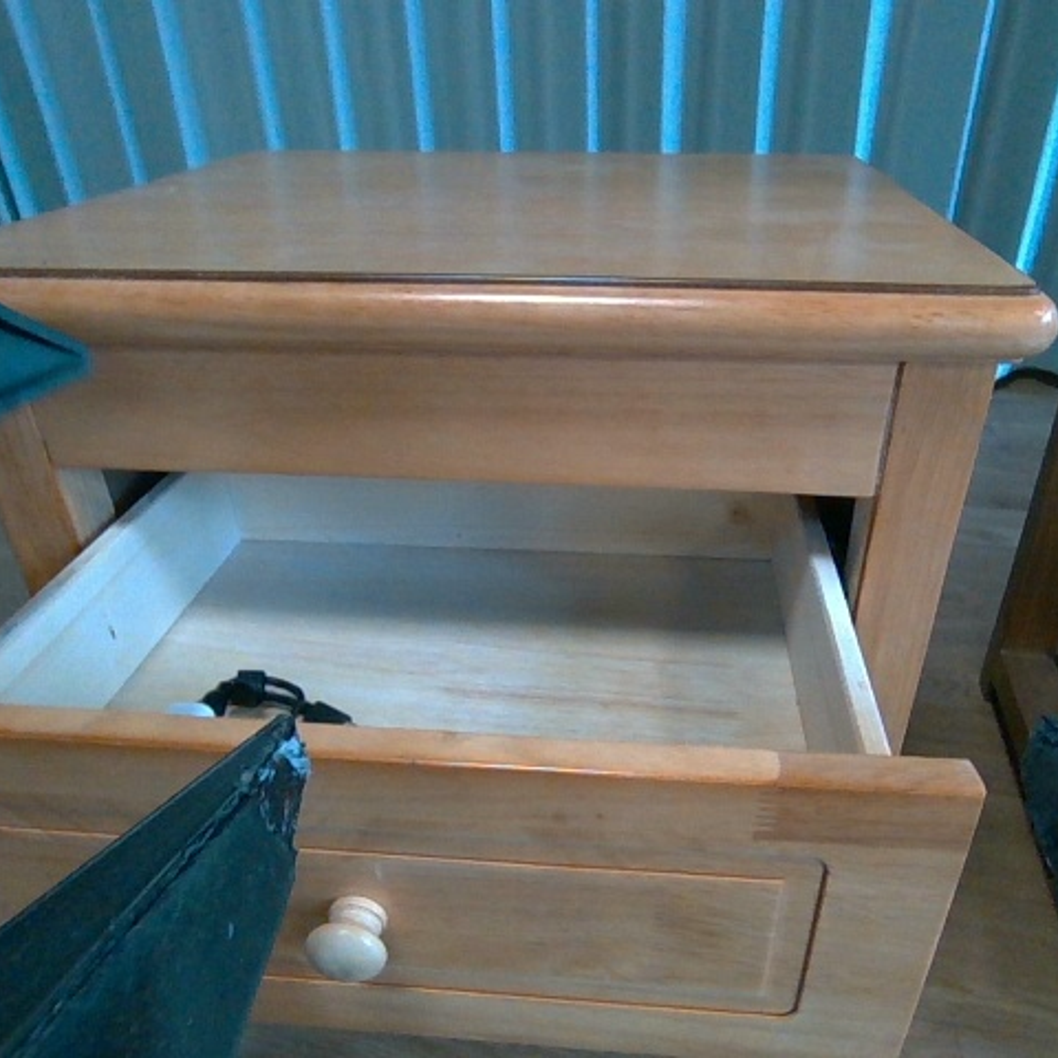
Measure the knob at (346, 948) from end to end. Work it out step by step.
True size ~ 2.4 cm
Endpoints: (346, 898), (346, 981)
Size in the image = 981 - 898 = 83 px
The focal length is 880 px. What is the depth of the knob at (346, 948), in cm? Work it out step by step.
Depth = focal length * true size / size in the image = 880 * 2.4 / 83 = 25.4 cm
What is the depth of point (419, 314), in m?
0.336
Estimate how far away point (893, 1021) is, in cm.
29.1
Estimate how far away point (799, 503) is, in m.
0.443
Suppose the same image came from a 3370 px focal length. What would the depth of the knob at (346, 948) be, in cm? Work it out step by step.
Depth = focal length * true size / size in the image = 3370 * 2.4 / 83 = 97.4 cm
